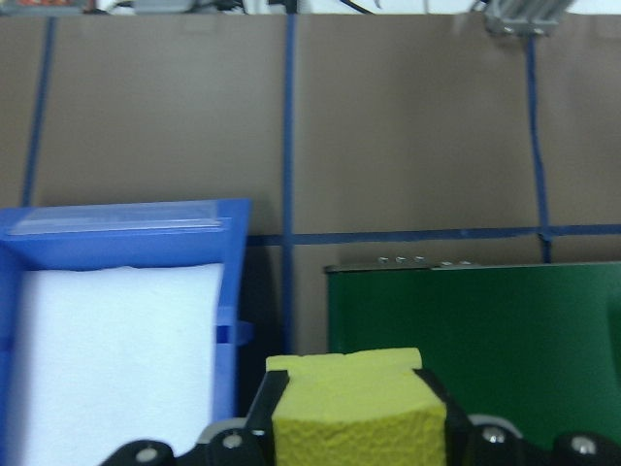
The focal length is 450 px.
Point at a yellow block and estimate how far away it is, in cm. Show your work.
Position in the image: (356, 408)
Endpoints: (277, 407), (444, 407)
Size in the image = 444 - 277 = 167 px
True size ≈ 4.5 cm
Depth = focal length * true size / size in the image = 450 * 4.5 / 167 = 12.1 cm
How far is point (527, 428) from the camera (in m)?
0.318
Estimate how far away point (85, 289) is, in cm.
36.5
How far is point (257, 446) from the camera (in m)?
0.107
